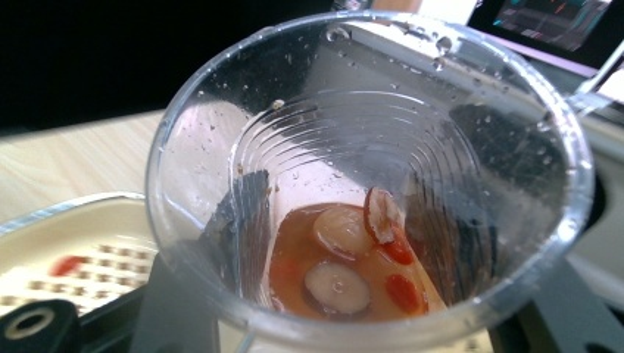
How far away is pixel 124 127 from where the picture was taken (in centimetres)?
49.9

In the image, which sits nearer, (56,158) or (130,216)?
(130,216)

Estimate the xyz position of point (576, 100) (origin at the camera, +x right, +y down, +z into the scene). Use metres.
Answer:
(1.119, -0.319, 1.342)

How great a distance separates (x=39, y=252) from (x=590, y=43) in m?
1.917

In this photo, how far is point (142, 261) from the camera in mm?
207

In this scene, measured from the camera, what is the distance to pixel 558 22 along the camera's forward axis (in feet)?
4.595

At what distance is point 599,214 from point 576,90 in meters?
1.001

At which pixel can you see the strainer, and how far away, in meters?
(72, 258), 0.195 meters

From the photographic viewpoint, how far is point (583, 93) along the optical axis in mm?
1427

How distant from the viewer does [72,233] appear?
0.197 meters

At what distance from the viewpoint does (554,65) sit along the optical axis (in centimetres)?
146.7

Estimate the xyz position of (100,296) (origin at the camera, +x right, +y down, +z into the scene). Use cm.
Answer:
(-12.4, 7.1, 18.7)

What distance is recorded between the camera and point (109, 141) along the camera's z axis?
18.18 inches

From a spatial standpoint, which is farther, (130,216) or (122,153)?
(122,153)

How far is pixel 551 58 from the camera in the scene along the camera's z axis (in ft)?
4.797

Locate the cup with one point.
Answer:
(368, 184)

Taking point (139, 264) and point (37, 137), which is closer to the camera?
point (139, 264)

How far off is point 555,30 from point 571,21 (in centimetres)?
5.8

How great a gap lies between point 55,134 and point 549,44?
1.838 m
